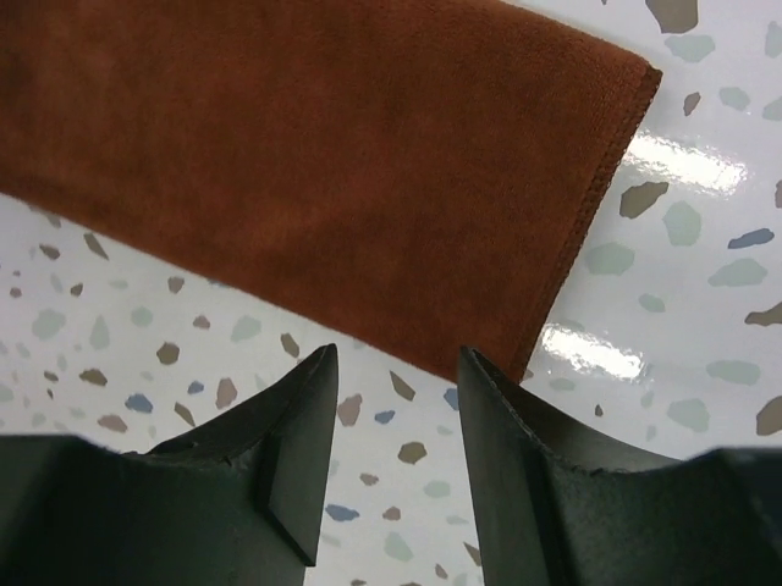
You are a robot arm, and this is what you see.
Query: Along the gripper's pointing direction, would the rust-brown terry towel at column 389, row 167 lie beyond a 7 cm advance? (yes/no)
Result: yes
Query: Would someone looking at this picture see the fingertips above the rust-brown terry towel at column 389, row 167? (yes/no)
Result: no
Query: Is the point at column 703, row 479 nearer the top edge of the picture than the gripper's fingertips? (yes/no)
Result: no
